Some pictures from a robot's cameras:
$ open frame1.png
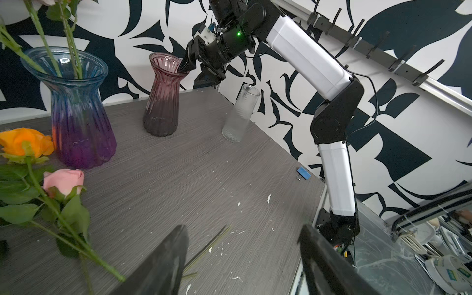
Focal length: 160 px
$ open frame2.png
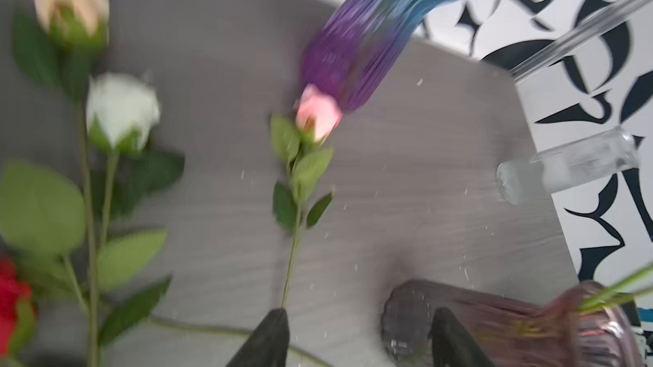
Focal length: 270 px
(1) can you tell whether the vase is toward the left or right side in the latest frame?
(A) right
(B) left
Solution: (A) right
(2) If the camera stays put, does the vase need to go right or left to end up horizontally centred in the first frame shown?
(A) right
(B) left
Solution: (A) right
